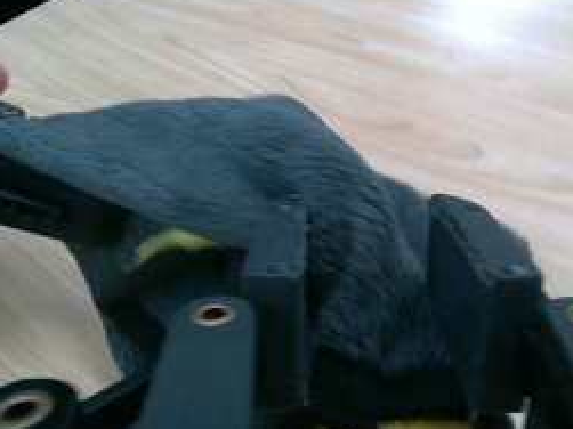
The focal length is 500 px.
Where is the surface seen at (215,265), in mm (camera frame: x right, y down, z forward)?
(-19, 14, 140)

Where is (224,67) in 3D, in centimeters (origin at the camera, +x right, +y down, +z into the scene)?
(-4.1, -10.0, 34.0)

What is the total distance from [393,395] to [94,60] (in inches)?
14.21

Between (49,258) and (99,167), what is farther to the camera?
(49,258)

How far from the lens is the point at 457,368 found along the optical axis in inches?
3.35

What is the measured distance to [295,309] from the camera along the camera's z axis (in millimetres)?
76

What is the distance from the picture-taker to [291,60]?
13.06 inches

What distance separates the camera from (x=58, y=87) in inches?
14.19

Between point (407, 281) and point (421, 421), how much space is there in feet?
0.093

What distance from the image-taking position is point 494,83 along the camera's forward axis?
278mm

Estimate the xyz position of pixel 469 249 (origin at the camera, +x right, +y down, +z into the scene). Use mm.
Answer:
(31, 6, 81)

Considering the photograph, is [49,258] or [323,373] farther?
[49,258]

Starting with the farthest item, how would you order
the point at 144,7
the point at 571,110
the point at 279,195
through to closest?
the point at 144,7
the point at 571,110
the point at 279,195

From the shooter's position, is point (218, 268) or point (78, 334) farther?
point (78, 334)

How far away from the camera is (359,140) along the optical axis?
0.267 meters

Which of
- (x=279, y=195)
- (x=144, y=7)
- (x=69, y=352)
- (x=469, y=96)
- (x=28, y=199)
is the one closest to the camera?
(x=279, y=195)

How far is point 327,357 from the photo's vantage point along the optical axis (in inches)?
3.78

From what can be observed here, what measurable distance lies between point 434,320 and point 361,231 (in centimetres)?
2.5

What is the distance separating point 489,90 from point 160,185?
0.708 ft

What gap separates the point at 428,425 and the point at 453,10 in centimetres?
32.2

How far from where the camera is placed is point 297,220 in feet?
0.308

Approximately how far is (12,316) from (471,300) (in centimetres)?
22.0

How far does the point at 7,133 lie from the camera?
0.158m
